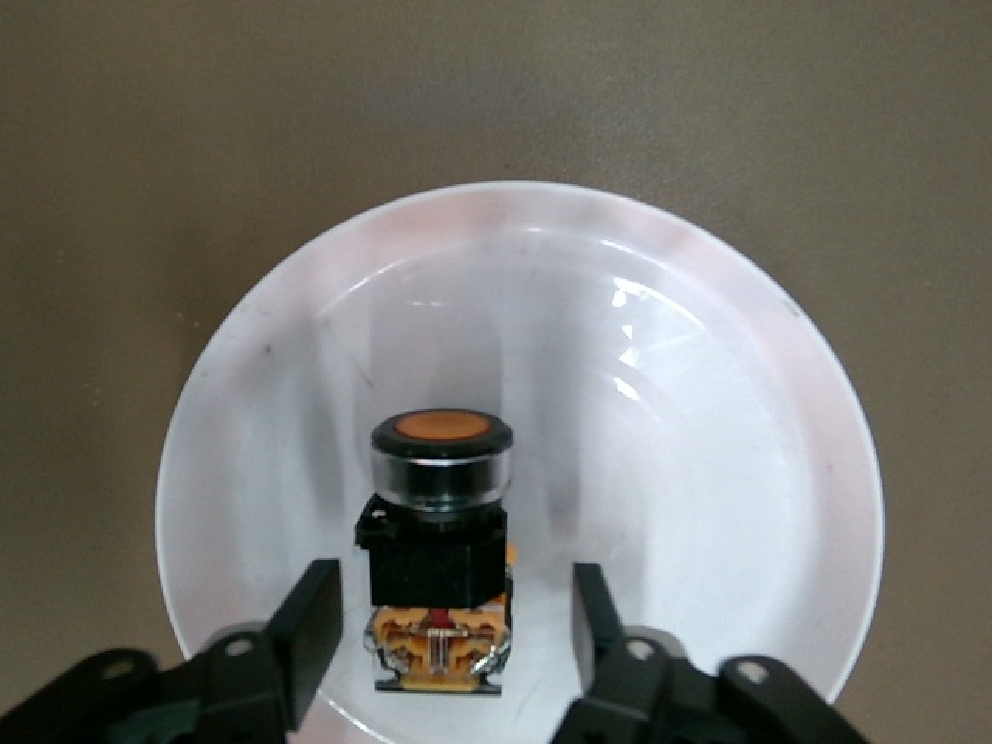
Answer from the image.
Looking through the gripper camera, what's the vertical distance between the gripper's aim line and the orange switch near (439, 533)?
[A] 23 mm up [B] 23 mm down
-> [A] 23 mm up
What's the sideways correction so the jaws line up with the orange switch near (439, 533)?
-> 4 mm to the left.
